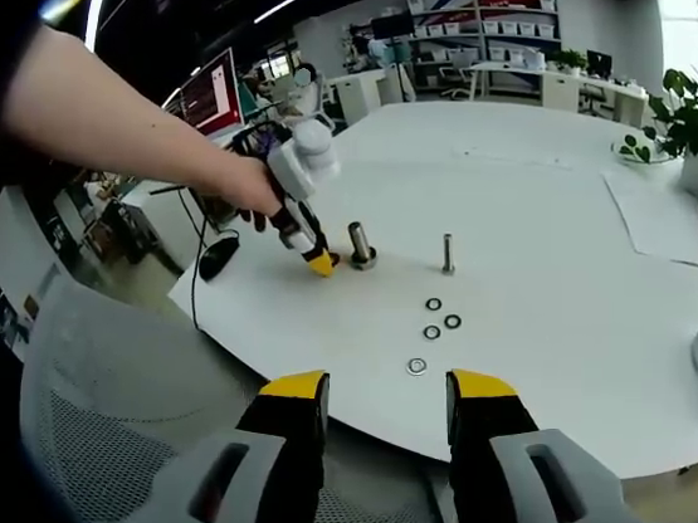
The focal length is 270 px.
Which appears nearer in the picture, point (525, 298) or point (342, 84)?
point (525, 298)

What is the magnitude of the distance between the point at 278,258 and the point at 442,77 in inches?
206.80

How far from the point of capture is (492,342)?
0.239 m

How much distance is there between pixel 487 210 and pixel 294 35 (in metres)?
5.934

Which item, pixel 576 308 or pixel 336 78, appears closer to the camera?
pixel 576 308

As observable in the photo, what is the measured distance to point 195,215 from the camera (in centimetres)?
191.7

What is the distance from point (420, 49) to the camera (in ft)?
13.165

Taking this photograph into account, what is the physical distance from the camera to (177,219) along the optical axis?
179.7cm

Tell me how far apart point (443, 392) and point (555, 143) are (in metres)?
0.680

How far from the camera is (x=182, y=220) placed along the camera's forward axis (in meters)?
1.837

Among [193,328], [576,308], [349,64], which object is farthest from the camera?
[349,64]

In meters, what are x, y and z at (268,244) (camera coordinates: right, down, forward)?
(-0.155, -0.032, 0.496)

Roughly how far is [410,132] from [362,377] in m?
0.719

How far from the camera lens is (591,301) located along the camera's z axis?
21.6 centimetres

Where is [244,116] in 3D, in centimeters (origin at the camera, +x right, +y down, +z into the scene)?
(-30.1, -39.9, 62.2)

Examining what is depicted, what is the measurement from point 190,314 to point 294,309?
0.233 meters

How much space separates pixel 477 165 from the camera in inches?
19.41

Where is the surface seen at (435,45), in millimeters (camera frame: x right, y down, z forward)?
(1590, -4317, 3790)

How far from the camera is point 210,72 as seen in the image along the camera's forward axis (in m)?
0.575

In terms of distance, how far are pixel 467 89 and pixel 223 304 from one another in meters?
5.168

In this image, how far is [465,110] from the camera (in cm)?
81.3

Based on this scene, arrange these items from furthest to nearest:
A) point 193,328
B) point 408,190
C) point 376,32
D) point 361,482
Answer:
point 376,32 > point 408,190 > point 193,328 > point 361,482
